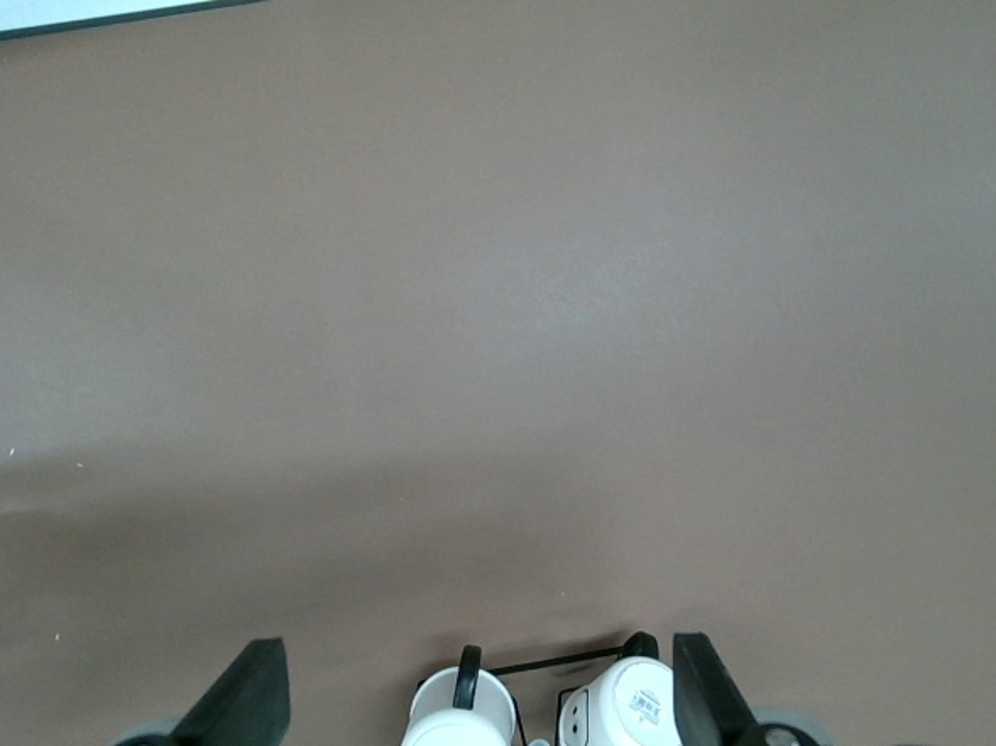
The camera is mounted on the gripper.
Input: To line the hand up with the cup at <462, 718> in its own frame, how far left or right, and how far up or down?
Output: 3.6 centimeters to the left; 22.5 centimeters down
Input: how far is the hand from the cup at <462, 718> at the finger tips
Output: 40.0 centimeters
